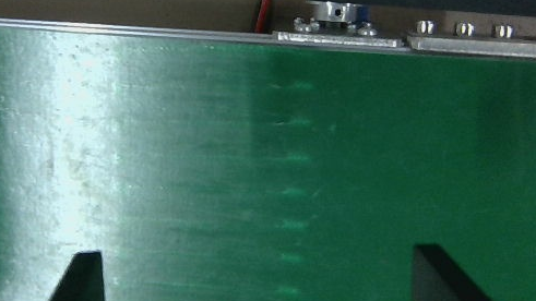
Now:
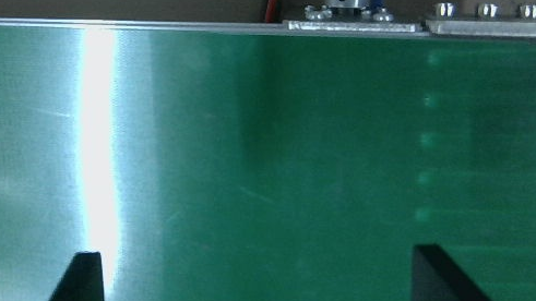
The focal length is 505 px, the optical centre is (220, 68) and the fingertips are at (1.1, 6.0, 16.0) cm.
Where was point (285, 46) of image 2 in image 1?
[275, 56]
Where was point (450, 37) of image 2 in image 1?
[429, 53]
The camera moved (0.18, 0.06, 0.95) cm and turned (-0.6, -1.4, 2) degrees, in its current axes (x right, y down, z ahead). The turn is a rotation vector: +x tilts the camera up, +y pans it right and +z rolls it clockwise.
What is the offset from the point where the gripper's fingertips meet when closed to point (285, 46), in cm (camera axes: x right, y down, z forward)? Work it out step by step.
Match in image 1: (275, 56)
Lens distortion: small
Corrected for the turn = (275, 56) rotated by (0.6, 1.4, -2) degrees = (287, 49)
Disparity in y = 49 - 46 = 3 px, too small to triangulate
Depth by eye ≈ 19.1 cm
Right of the camera = (x - centre x) * depth / focal length = (285 - 220) * 19.1 / 505 = 2.5 cm
Down from the camera = (y - centre y) * depth / focal length = (46 - 68) * 19.1 / 505 = -0.8 cm
From the fingertips = (right, down, depth) - fingertips = (2.5, -0.8, 19.1) - (1.1, 6.0, 16.0) = (1.4, -6.8, 3.1) cm
Between the fingers? no
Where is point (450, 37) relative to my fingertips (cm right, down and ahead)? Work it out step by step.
Match in image 1: (429, 53)
Lens distortion: small
Corrected for the turn = (429, 53) rotated by (0.6, 1.4, -2) degrees = (443, 40)
Disparity in x = 443 - 450 = -7 px, too small to triangulate
Depth by eye ≈ 17.6 cm
Right of the camera = (x - centre x) * depth / focal length = (450 - 220) * 17.6 / 505 = 8.0 cm
Down from the camera = (y - centre y) * depth / focal length = (37 - 68) * 17.6 / 505 = -1.1 cm
From the fingertips = (right, down, depth) - fingertips = (8.0, -1.1, 17.6) - (1.1, 6.0, 16.0) = (6.9, -7.1, 1.6) cm
Between the fingers? no
